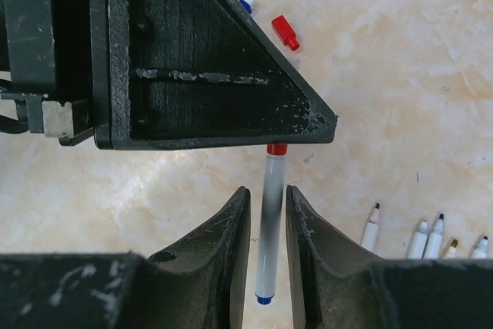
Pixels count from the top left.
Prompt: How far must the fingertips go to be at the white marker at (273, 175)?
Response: Approximately 1.0 cm

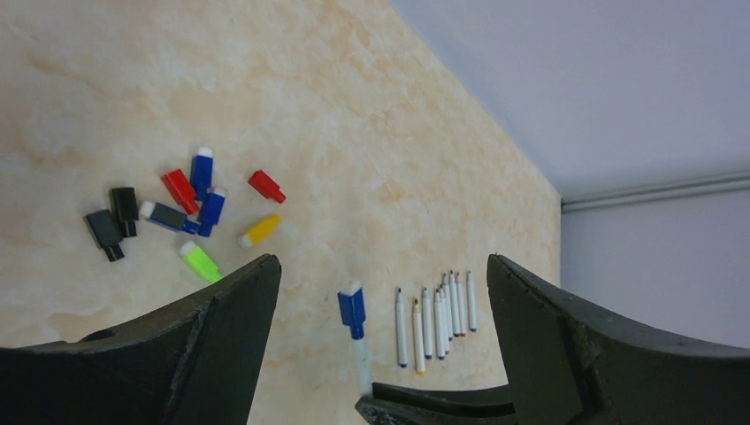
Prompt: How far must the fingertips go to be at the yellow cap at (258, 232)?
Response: Approximately 19.5 cm

